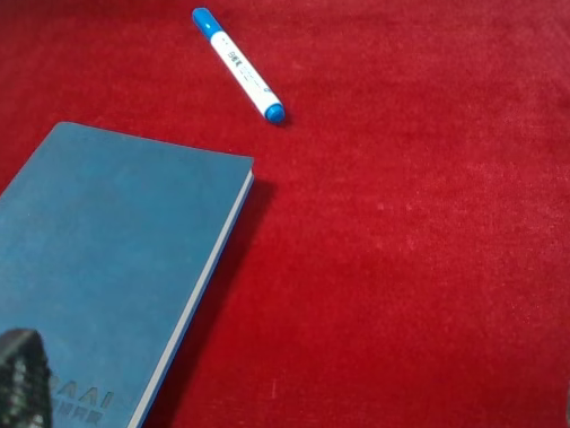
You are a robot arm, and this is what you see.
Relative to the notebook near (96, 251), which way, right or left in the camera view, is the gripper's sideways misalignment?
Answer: Right.
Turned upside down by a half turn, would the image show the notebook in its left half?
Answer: No.
